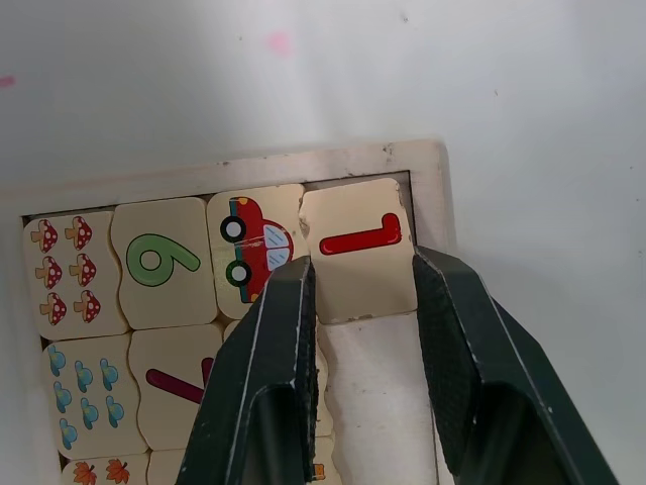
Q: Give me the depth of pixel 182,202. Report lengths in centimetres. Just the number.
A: 11.2
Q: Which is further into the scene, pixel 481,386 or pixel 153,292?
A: pixel 153,292
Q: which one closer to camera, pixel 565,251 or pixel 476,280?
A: pixel 476,280
